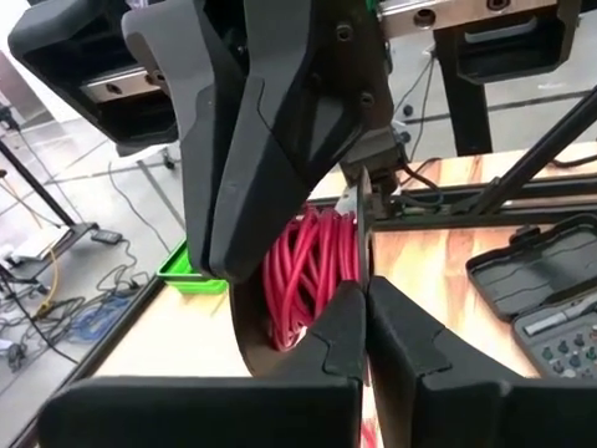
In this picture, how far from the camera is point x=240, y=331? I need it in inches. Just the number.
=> 4.4
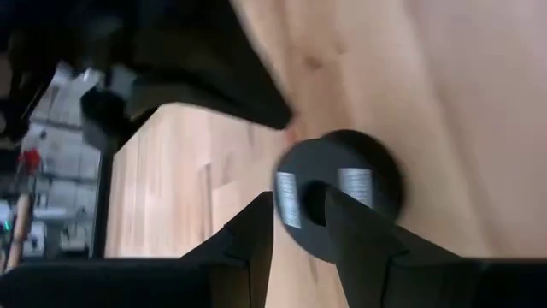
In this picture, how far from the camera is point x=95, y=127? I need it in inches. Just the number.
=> 6.0
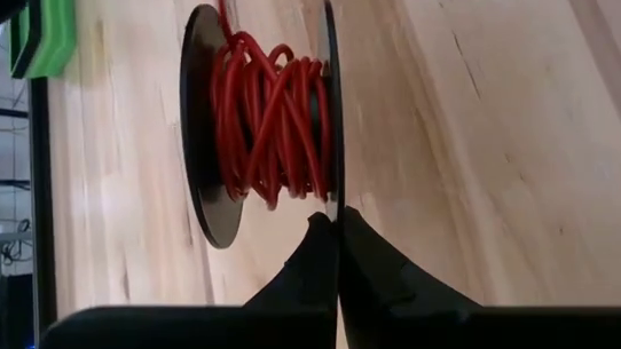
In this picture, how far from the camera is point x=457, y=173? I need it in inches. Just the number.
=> 5.6
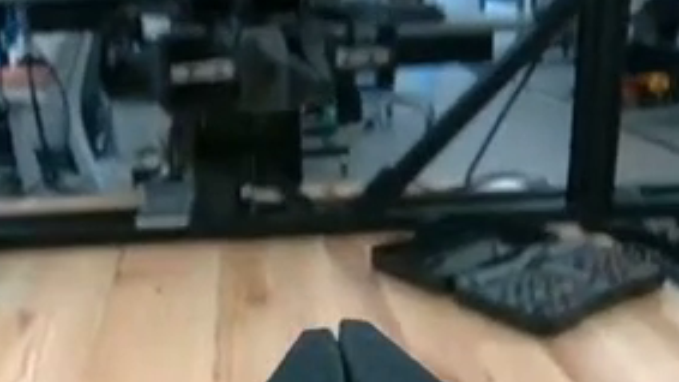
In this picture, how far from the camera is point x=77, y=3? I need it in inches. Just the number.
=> 41.3
